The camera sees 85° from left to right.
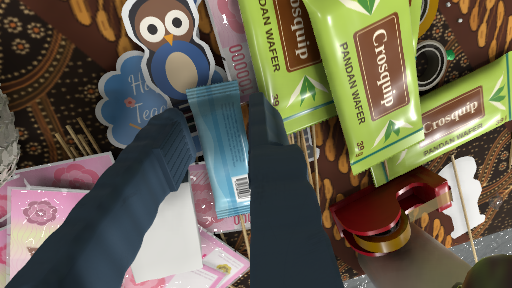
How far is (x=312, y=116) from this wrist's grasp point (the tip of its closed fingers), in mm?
51

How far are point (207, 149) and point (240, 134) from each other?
26mm

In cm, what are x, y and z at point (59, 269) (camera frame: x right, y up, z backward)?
(-6.1, -3.9, -8.7)

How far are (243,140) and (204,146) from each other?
28 mm

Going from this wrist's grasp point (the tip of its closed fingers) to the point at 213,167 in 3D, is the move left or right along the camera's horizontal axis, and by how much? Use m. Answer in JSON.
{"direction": "left", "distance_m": 0.029}

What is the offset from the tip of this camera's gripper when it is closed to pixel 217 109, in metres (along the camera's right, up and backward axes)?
(-0.024, 0.006, 0.000)

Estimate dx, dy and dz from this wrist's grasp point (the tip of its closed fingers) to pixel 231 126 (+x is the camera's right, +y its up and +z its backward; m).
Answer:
(-0.015, -0.006, -0.004)

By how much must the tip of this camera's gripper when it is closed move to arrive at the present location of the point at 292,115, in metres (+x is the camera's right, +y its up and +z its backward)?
(0.029, 0.003, -0.014)

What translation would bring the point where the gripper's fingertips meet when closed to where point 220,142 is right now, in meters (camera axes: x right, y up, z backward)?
(-0.023, -0.017, -0.007)

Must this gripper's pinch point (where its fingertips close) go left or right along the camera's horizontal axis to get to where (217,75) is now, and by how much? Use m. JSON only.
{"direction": "left", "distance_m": 0.025}

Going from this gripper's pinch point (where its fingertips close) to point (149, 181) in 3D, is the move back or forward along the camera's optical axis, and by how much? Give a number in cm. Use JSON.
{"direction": "back", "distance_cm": 4.9}

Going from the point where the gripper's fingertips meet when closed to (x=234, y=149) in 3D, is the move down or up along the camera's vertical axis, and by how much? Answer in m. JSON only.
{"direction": "down", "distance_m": 0.022}

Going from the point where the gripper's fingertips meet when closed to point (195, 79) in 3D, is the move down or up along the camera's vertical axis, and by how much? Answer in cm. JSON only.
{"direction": "up", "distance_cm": 2.7}

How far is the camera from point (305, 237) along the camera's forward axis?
76 millimetres

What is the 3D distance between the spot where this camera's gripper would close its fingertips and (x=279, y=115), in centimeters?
2.5

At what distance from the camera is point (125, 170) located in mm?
129

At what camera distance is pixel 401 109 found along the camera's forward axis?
204mm

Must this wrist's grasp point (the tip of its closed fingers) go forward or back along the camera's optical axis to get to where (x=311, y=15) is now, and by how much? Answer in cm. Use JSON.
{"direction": "back", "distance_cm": 2.8}

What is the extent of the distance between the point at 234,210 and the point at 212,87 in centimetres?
9.7

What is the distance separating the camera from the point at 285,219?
83 mm
